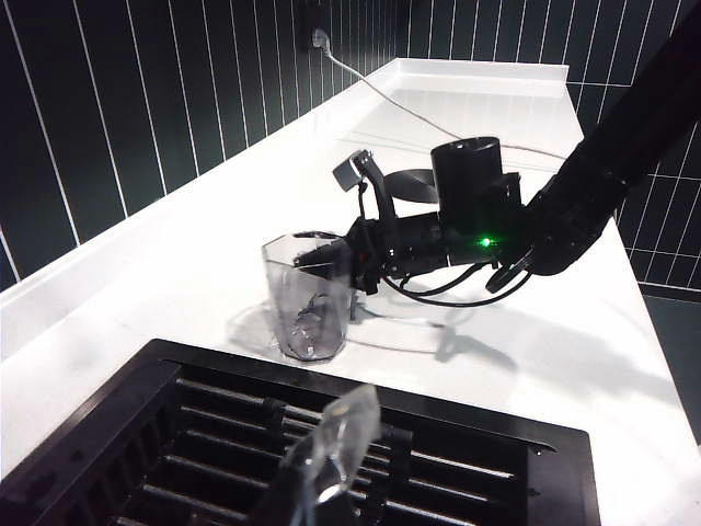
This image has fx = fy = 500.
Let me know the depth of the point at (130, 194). Roughly 606 millimeters.
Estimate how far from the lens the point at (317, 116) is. The camera is 1122 millimeters from the point at (317, 116).
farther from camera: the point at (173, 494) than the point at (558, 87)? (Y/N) N
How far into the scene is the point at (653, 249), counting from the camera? The camera is 1897 millimeters from the point at (653, 249).
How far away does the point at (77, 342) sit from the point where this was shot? About 490 millimeters from the camera.
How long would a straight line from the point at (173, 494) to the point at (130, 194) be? roughly 356 millimeters
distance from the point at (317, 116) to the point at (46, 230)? About 724 millimeters apart.
